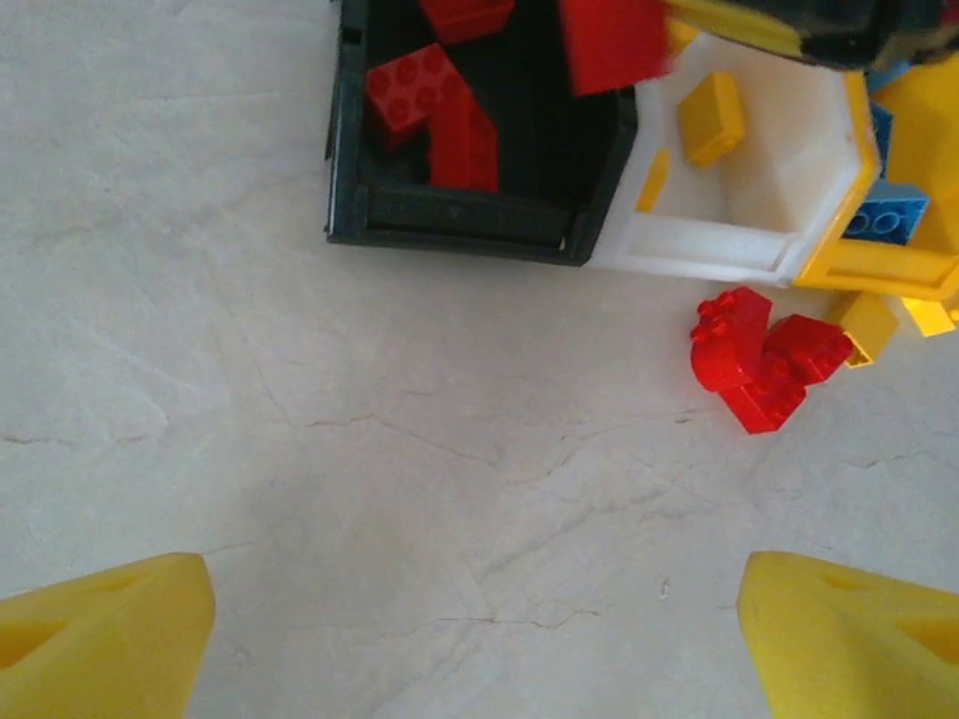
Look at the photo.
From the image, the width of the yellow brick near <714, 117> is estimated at 4 centimeters.
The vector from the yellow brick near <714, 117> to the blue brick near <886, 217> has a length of 11 centimeters.
